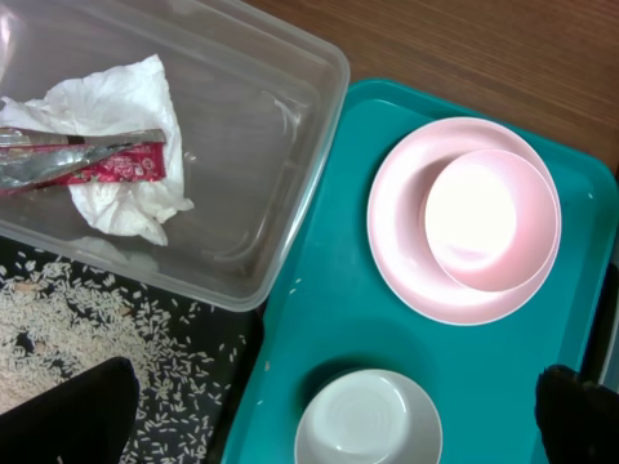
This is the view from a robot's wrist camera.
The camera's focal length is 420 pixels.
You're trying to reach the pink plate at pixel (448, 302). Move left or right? right
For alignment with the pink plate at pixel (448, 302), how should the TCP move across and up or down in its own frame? right: 9.9 cm / down: 15.2 cm
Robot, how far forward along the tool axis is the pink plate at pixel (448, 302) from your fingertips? 24.5 cm
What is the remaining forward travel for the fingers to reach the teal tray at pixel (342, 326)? 23.1 cm
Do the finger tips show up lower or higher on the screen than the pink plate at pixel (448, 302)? lower
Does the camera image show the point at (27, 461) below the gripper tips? yes
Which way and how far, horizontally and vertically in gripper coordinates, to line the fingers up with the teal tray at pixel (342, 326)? right: 0.3 cm / down: 16.9 cm
